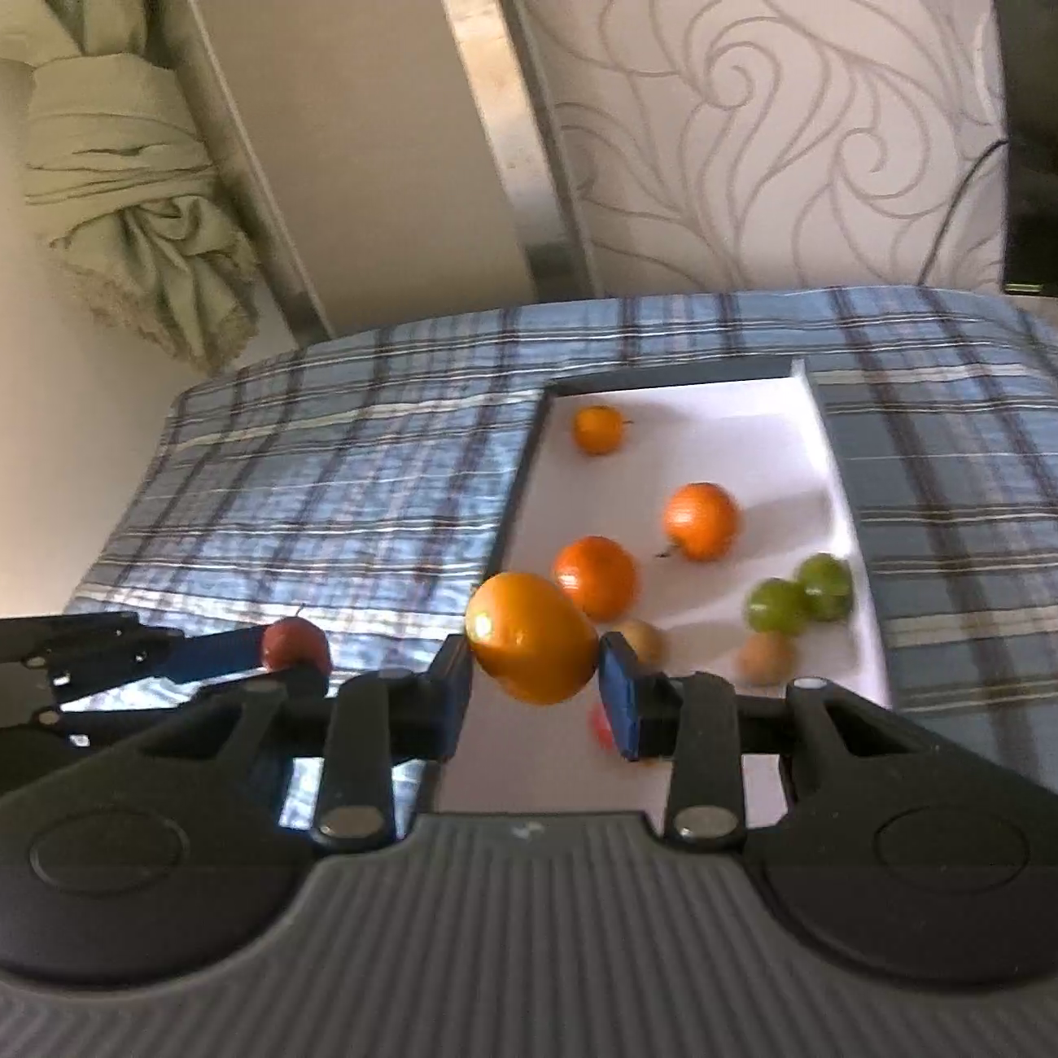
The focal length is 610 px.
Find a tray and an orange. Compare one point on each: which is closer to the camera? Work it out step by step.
Tray: at (735, 424), depth ≈ 37.8 cm
Orange: at (531, 640), depth ≈ 13.3 cm
Comparison: 13.3 < 37.8
Answer: orange
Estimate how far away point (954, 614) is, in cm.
23.4
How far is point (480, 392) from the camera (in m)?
0.505
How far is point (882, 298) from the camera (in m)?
0.441
